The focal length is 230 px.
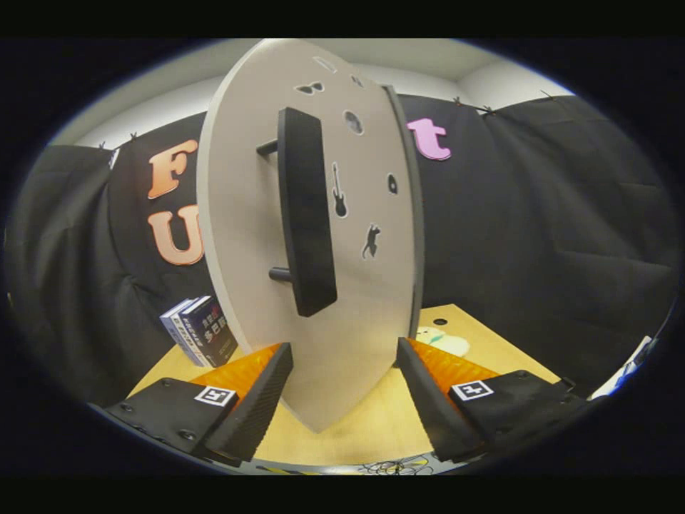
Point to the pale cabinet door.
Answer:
(250, 235)

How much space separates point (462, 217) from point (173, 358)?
140.8 centimetres

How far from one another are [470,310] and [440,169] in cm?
81.9

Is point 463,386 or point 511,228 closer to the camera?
point 463,386

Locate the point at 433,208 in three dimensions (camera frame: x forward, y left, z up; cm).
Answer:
(98.2, -41.0, 25.6)

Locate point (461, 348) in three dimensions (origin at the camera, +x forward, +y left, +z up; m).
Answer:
(0.607, -0.371, -0.323)

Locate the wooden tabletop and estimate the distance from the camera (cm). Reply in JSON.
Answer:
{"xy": [372, 414], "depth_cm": 43.8}

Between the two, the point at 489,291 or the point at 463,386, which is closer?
the point at 463,386

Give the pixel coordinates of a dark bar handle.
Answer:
(306,214)

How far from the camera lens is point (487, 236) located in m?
0.997

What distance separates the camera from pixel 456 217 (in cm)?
98.8

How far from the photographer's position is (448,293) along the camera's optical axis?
104.8 cm

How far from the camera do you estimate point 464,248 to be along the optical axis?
1.010 metres

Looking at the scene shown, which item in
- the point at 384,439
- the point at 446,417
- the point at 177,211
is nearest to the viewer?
the point at 446,417

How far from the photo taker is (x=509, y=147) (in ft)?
2.800

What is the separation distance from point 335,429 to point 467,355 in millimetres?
479

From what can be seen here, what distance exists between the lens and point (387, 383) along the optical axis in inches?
21.82

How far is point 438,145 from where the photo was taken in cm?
93.9

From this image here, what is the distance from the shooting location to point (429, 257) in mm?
1019

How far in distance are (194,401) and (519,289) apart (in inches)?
52.46
